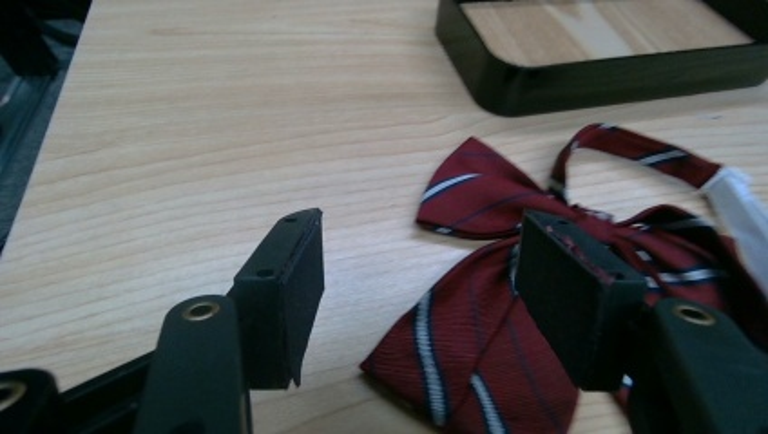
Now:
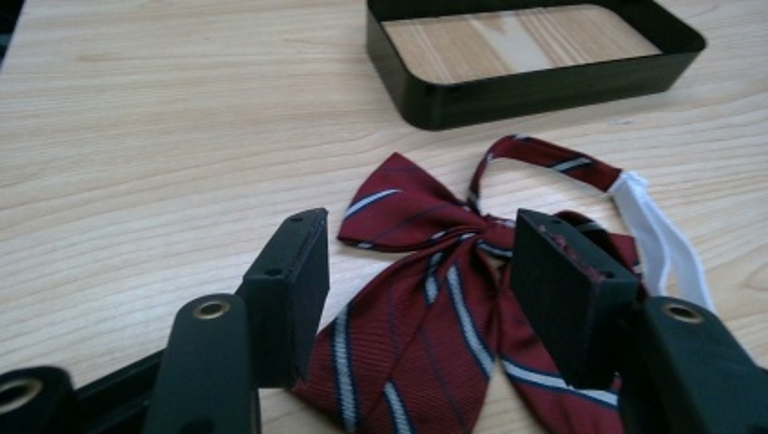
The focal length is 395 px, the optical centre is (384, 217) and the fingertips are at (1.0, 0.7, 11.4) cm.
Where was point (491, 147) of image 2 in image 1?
[574, 135]
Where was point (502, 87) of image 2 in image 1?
[582, 74]
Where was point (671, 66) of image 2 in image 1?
[763, 58]
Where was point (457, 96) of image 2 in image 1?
[534, 82]
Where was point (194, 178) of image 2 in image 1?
[266, 153]
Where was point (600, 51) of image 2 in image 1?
[685, 40]
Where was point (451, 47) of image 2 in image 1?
[526, 32]
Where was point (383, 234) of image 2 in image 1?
[463, 219]
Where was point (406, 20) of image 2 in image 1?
[478, 3]
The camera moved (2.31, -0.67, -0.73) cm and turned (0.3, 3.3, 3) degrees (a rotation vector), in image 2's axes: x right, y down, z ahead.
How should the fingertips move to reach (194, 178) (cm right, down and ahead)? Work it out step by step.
In image 1: (266, 153)
Lens distortion: small
Corrected for the turn = (266, 153) rotated by (-0.3, -3.3, -3) degrees = (238, 161)
Disparity in x = 238 − 194 = 44 px
Pixels from centre = 238 − 384 = -146 px
Depth = (focal length × move right − pixels from centre × move ahead) ÷ disparity = (395 × 2.31 − (-146) × (-0.73)) ÷ 44 = (912.45 − 106.58) ÷ 44 = 805.87 ÷ 44 = 18.3 cm
Right of the camera = (x − centre x) × depth ÷ focal length = (194 − 384) × 18.3 ÷ 395 = -8.8 cm
Down from the camera = (y − centre y) × depth ÷ focal length = (178 − 217) × 18.3 ÷ 395 = -1.8 cm
From the fingertips = (right, down, depth) − fingertips = (-8.8, -1.8, 18.3) − (1.0, 0.7, 11.4) = (-9.8, -2.5, 6.9) cm
Between the fingers? no
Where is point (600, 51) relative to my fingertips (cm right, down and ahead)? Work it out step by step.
In image 1: (685, 40)
Lens distortion: small
Corrected for the turn = (685, 40) rotated by (-0.3, -3.3, -3) degrees = (641, 35)
Disparity in x = 641 − 600 = 41 px
Pixels from centre = 641 − 384 = 257 px
Depth = (focal length × move right − pixels from centre × move ahead) ÷ disparity = (395 × 2.31 − 257 × (-0.73)) ÷ 41 = (912.45 − (-187.61)) ÷ 41 = 1100.06 ÷ 41 = 26.8 cm
Right of the camera ≈ 14.8 cm
Down from the camera ≈ -11.4 cm
From the fingertips = (right, down, depth) − fingertips = (14.8, -11.4, 26.8) − (1.0, 0.7, 11.4) = (13.8, -12.1, 15.4) cm
Between the fingers? no
